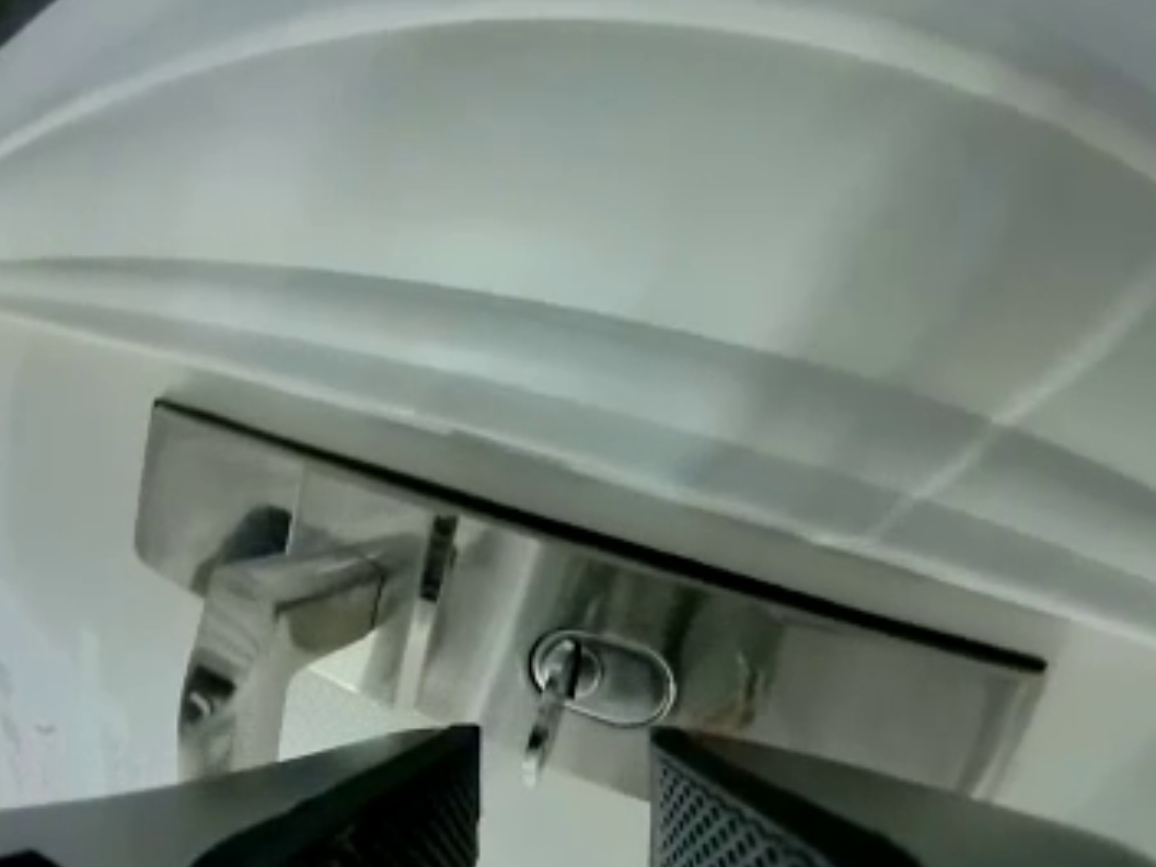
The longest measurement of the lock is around four centimetres.
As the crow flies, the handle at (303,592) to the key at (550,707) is seven centimetres.
